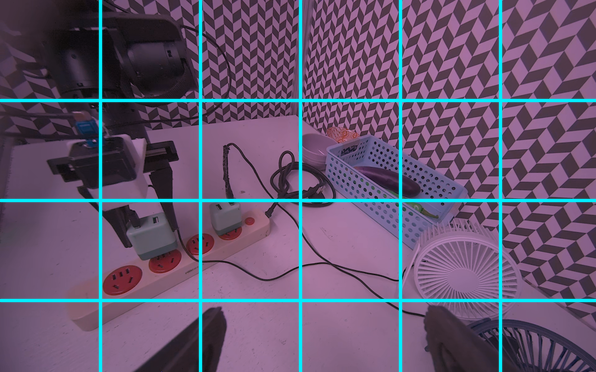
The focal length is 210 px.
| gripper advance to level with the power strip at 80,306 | 0.092 metres. |
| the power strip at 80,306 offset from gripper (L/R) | 0.265 metres to the left. |
